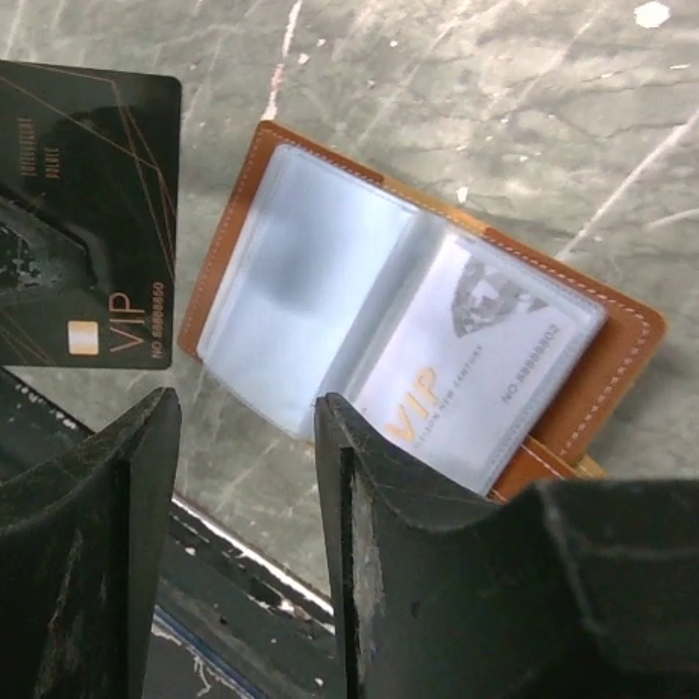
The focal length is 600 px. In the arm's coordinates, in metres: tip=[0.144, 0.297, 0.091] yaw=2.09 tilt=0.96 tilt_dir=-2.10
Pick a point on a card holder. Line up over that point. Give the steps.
Card holder: at (387, 229)
Going straight down, the gripper lands at: (368, 367)
Error right in the picture ≈ 0.004 m
Error up in the picture ≈ 0.046 m
Picture right, in the arm's axes = (cos(yaw), sin(yaw)) = (cos(2.09), sin(2.09)) = (-0.496, 0.868)
Picture up, in the arm's axes = (-sin(yaw), cos(yaw)) = (-0.868, -0.496)
Move = error right · picture right + error up · picture up = 0.004 · (-0.496, 0.868) + 0.046 · (-0.868, -0.496) = (-0.042, -0.019) m
Target = tip + move = (0.144, 0.297) + (-0.042, -0.019) = (0.102, 0.278) m
Distance to move = √((-0.042)² + (-0.019)²) = 0.046 m
Already lined up (within 0.02 m)? 0.046 ≥ 0.02, so no
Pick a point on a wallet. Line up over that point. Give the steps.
Wallet: at (346, 282)
Going straight down, the gripper lands at: (368, 367)
Error right in the picture ≈ -0.011 m
Error up in the picture ≈ 0.028 m
Picture right, in the arm's axes = (cos(yaw), sin(yaw)) = (cos(2.09), sin(2.09)) = (-0.496, 0.868)
Picture up, in the arm's axes = (-sin(yaw), cos(yaw)) = (-0.868, -0.496)
Move = error right · picture right + error up · picture up = -0.011 · (-0.496, 0.868) + 0.028 · (-0.868, -0.496) = (-0.019, -0.023) m
Target = tip + move = (0.144, 0.297) + (-0.019, -0.023) = (0.125, 0.274) m
Distance to move = √((-0.019)² + (-0.023)²) = 0.030 m
Already lined up (within 0.02 m)? 0.030 ≥ 0.02, so no
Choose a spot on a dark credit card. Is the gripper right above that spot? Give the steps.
Dark credit card: at (73, 141)
Going straight down, the gripper lands at: (368, 367)
Error right in the picture ≈ -0.044 m
Error up in the picture ≈ 0.064 m
Picture right, in the arm's axes = (cos(yaw), sin(yaw)) = (cos(2.09), sin(2.09)) = (-0.496, 0.868)
Picture up, in the arm's axes = (-sin(yaw), cos(yaw)) = (-0.868, -0.496)
Move = error right · picture right + error up · picture up = -0.044 · (-0.496, 0.868) + 0.064 · (-0.868, -0.496) = (-0.034, -0.070) m
Target = tip + move = (0.144, 0.297) + (-0.034, -0.070) = (0.110, 0.227) m
Distance to move = √((-0.034)² + (-0.070)²) = 0.078 m
Lined up (within 0.02 m)? 0.078 ≥ 0.02, so no
